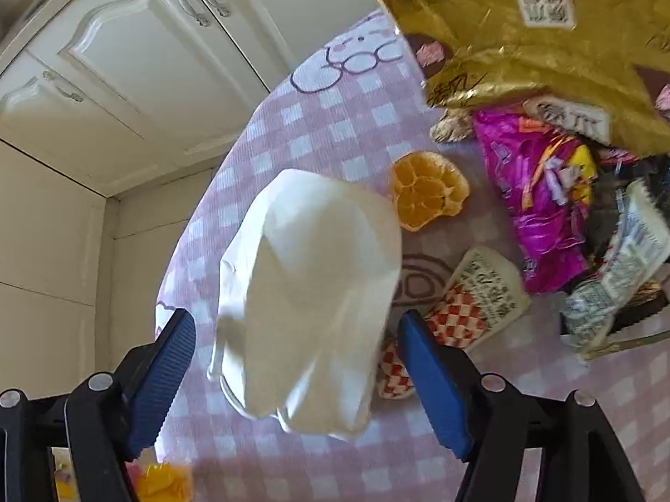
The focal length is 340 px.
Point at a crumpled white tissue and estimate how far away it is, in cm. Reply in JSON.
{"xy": [310, 298], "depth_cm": 11.2}
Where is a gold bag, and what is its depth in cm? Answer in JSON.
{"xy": [541, 14], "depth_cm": 7.4}
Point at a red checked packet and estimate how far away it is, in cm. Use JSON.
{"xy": [469, 304], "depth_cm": 12.0}
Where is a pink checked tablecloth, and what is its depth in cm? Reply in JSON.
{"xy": [352, 493], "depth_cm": 11.7}
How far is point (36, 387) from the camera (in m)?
0.73
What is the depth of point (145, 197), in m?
1.25
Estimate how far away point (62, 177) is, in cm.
101.8
